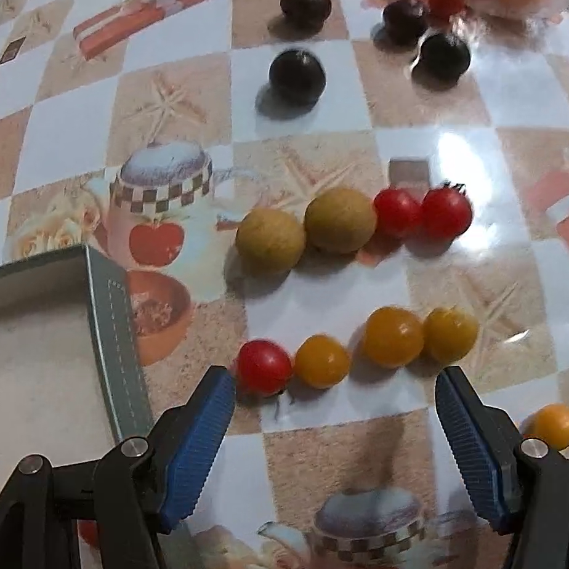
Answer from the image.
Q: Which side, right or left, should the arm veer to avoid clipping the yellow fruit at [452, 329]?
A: Left
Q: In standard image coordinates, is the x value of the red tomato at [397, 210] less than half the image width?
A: No
